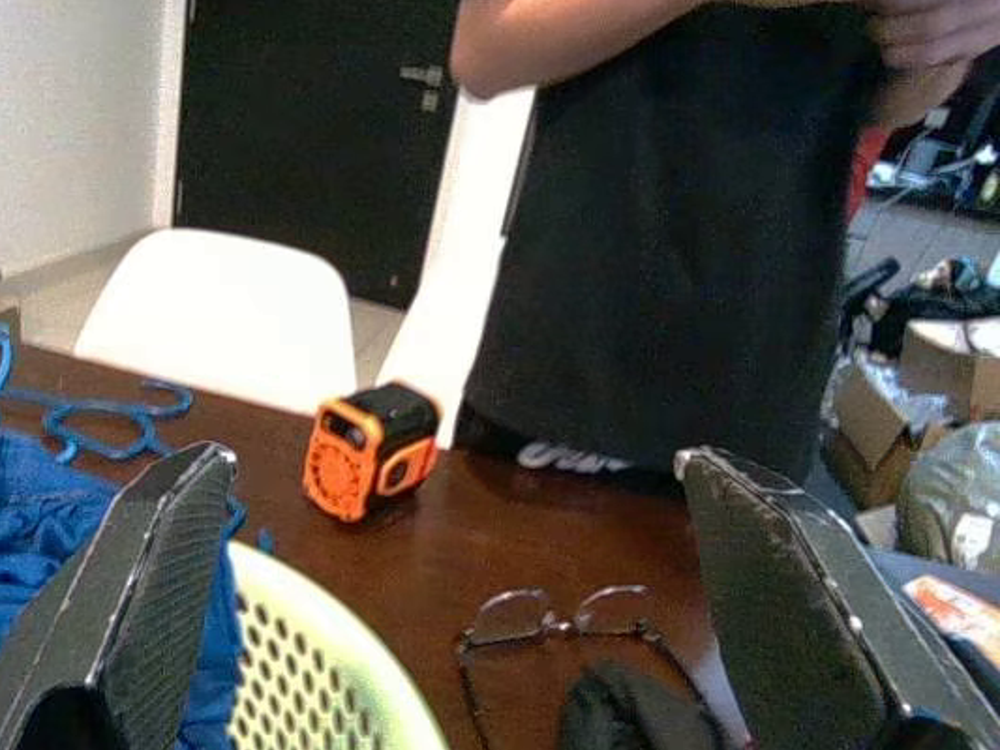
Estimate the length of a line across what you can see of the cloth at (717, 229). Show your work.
Actual span ≈ 26.3 cm
Opposite edges: (521, 190), (841, 255)
Apparent span = sqrt((841 - 521)^2 + (255 - 190)^2) = 327 px
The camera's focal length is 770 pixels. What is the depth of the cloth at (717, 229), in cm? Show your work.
Depth = focal length * actual span / apparent span = 770 * 26.3 / 327 = 61.9 cm
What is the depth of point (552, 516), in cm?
61.1
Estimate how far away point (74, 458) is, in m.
0.570
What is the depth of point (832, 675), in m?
0.073
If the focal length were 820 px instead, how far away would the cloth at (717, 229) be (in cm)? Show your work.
Depth = focal length * actual span / apparent span = 820 * 26.3 / 327 = 66.0 cm
